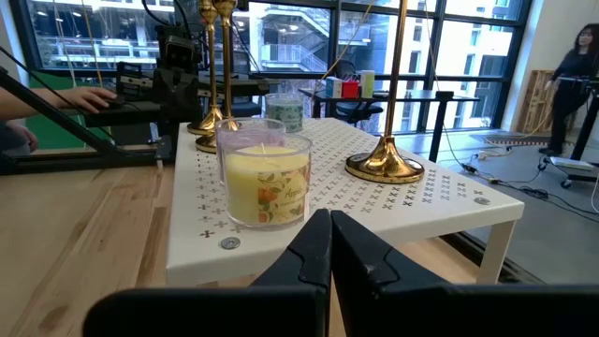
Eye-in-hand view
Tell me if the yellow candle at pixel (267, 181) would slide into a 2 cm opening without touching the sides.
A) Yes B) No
B
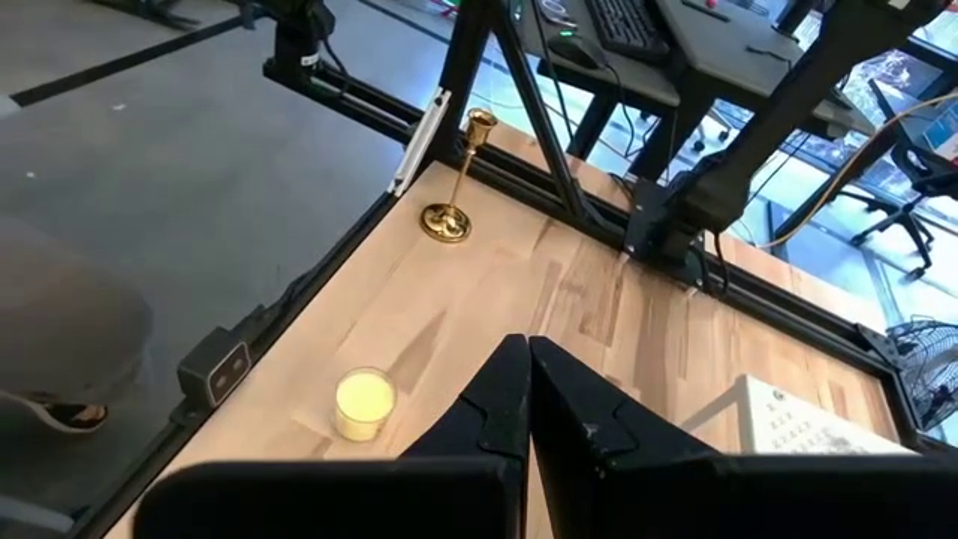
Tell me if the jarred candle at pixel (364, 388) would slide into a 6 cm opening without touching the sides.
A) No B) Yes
B
